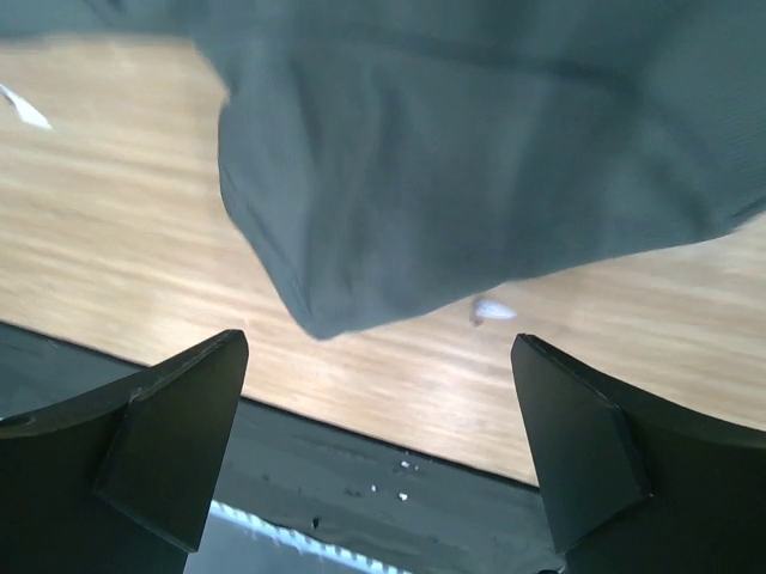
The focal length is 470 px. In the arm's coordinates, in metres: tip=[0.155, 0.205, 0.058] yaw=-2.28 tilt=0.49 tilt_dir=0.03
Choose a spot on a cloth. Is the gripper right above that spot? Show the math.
Cloth: at (424, 154)
Spot straight below the gripper: (416, 278)
Error right in the image ≈ 0.001 m
Error up in the image ≈ 0.050 m
Image right, in the arm's axes = (cos(yaw), sin(yaw)) = (cos(-2.28), sin(-2.28)) = (-0.651, -0.759)
Image up, in the arm's axes = (-sin(yaw), cos(yaw)) = (0.759, -0.651)
Move = error right × image right + error up × image up = 0.001 × (-0.651, -0.759) + 0.050 × (0.759, -0.651) = (0.037, -0.033) m
Target = tip + move = (0.155, 0.205) + (0.037, -0.033) = (0.192, 0.172) m
Length of the move = √(0.037² + (-0.033)²) = 0.050 m
Lined up (within 0.02 m)? 0.050 ≥ 0.02, so no
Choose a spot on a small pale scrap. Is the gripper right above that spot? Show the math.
Small pale scrap: at (30, 116)
Spot straight below the gripper: (416, 278)
Error right in the image ≈ -0.180 m
Error up in the image ≈ 0.051 m
Image right, in the arm's axes = (cos(yaw), sin(yaw)) = (cos(-2.28), sin(-2.28)) = (-0.651, -0.759)
Image up, in the arm's axes = (-sin(yaw), cos(yaw)) = (0.759, -0.651)
Move = error right × image right + error up × image up = -0.180 × (-0.651, -0.759) + 0.051 × (0.759, -0.651) = (0.156, 0.103) m
Target = tip + move = (0.155, 0.205) + (0.156, 0.103) = (0.311, 0.308) m
Length of the move = √(0.156² + 0.103²) = 0.187 m
Lined up (within 0.02 m)? 0.187 ≥ 0.02, so no
